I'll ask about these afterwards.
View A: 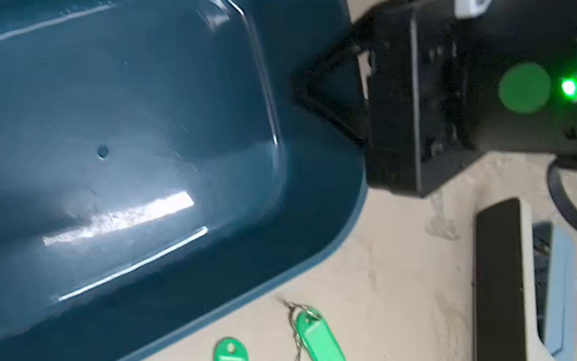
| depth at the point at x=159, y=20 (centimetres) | 25.3 |
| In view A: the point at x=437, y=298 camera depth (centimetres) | 37.5 |
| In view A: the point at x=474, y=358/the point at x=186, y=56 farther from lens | point at x=474, y=358 |
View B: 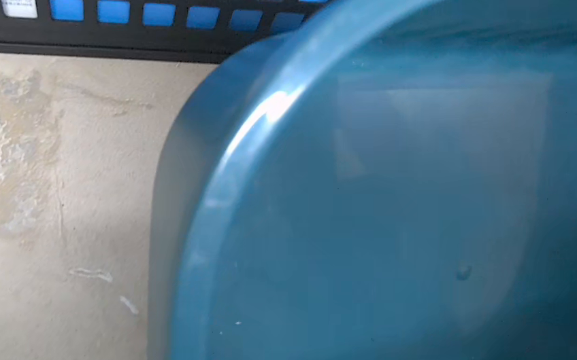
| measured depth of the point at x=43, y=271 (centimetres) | 16.3 |
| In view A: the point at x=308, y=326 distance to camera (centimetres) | 31.0 |
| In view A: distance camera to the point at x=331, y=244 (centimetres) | 25.0 |
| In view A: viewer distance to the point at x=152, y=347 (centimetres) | 18.9 |
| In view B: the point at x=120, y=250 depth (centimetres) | 17.7 |
